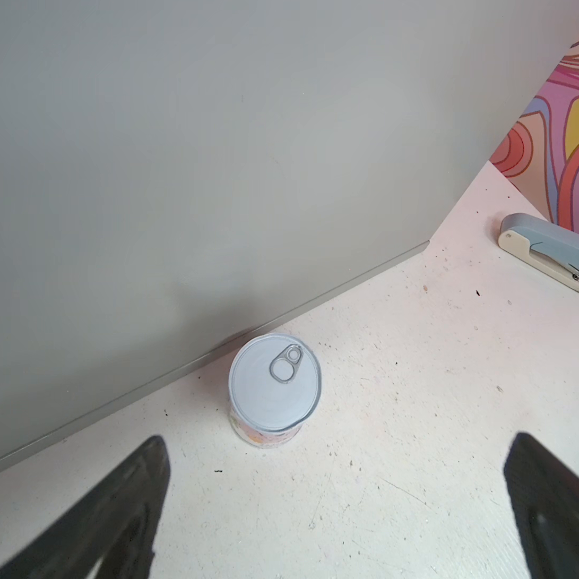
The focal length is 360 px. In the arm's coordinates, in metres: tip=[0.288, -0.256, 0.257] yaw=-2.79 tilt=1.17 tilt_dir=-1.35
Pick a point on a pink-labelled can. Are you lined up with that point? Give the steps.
Pink-labelled can: pixel (276, 388)
Where the gripper would land, going straight down: (244, 530)
Gap right in the image ≈ 0.007 m
Gap up in the image ≈ 0.082 m
Image right, in the arm's axes = (cos(yaw), sin(yaw)) = (cos(-2.79), sin(-2.79)) = (-0.939, -0.344)
Image up, in the arm's axes = (-sin(yaw), cos(yaw)) = (0.344, -0.939)
Move = gap right * image right + gap up * image up = 0.007 * (-0.939, -0.344) + 0.082 * (0.344, -0.939) = (0.022, -0.079) m
New position = tip + move = (0.288, -0.256) + (0.022, -0.079) = (0.310, -0.335) m
Distance to move = sqrt(0.022^2 + (-0.079)^2) = 0.082 m
Lined up (within 0.02 m)? 0.082 >= 0.02, so no
